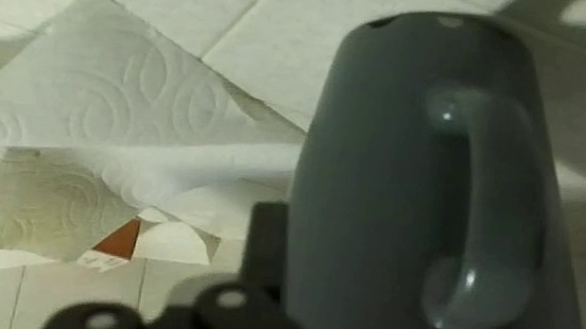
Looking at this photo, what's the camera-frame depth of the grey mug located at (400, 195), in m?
About 0.190 meters.

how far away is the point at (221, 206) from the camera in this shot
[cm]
The depth is 49.2 centimeters.

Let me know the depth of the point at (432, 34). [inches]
8.6 inches or so.

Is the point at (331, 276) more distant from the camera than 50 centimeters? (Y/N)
N

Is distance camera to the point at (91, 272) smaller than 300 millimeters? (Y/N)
N

